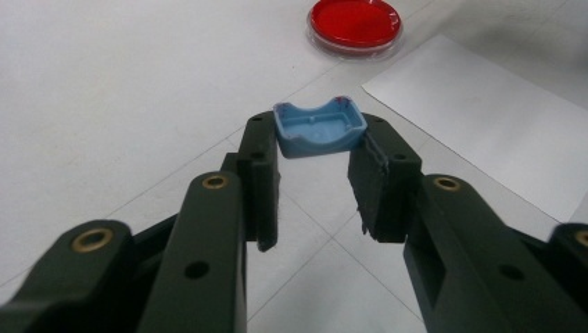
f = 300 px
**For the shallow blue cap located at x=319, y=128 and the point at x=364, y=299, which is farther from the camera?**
The point at x=364, y=299 is deeper.

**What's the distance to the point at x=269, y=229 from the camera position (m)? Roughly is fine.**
Maybe 0.09 meters.

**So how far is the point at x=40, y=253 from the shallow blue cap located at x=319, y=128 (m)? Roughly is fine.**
Just about 0.15 meters.

